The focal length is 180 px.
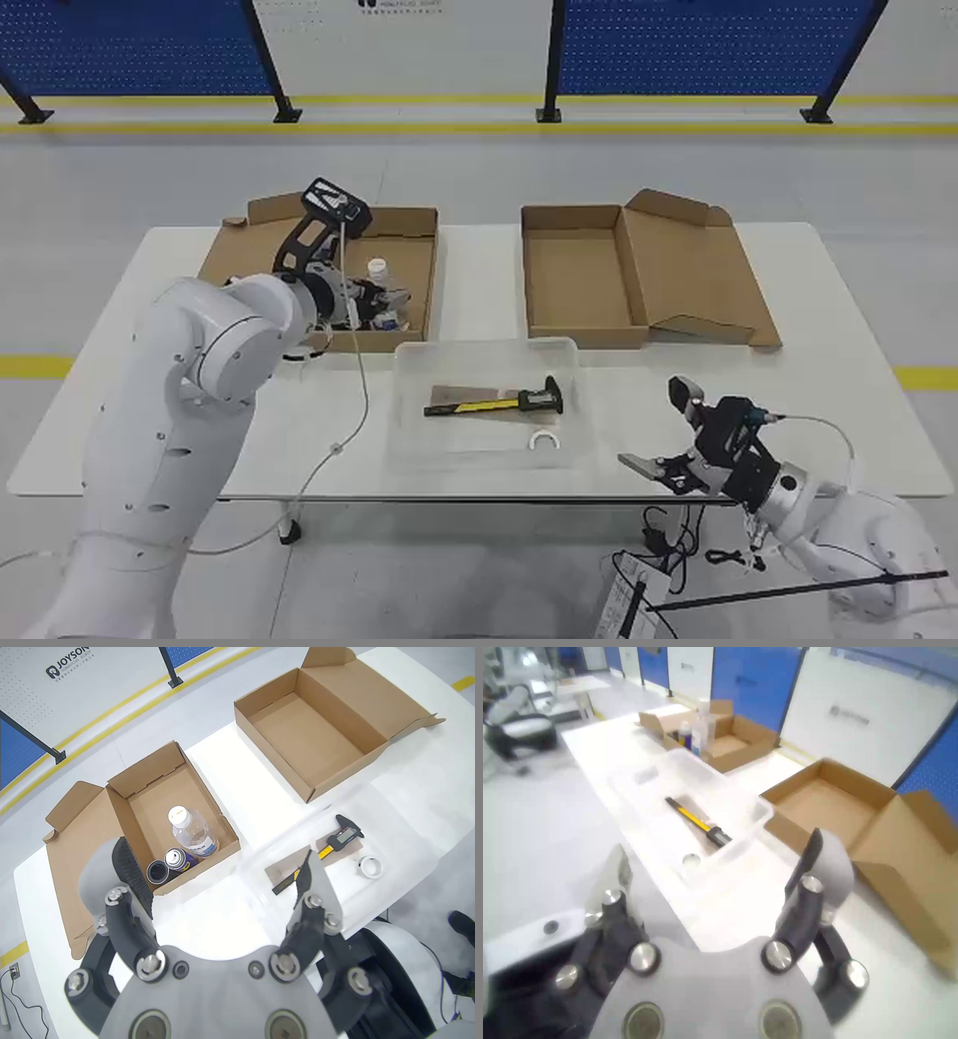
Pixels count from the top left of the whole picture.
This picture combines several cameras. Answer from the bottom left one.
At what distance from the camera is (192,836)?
29.5 centimetres

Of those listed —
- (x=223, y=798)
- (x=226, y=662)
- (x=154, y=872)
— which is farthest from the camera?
(x=226, y=662)

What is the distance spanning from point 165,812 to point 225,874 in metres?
0.23

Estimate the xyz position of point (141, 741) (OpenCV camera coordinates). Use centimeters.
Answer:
(-80.5, -100.3, 166.8)

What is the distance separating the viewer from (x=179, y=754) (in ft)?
1.55

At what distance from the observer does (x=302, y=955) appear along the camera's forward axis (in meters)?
0.07

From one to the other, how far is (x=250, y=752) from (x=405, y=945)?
0.93m

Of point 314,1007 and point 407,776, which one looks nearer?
point 314,1007

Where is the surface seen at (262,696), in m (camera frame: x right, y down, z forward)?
(0.104, -0.410, 0.471)

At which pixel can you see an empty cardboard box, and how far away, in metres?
[308,733], 0.468 metres

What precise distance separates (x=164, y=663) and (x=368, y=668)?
2.05 meters

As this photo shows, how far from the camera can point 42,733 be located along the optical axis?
62.51 inches

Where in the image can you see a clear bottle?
(193,835)

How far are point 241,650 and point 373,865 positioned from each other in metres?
2.59

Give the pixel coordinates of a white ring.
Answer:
[370,866]

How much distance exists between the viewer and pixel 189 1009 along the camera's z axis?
50 mm

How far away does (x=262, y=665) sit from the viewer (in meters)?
1.68

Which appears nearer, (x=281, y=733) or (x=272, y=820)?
(x=272, y=820)

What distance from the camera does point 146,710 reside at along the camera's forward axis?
1.77 m

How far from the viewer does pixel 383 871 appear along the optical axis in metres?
0.35
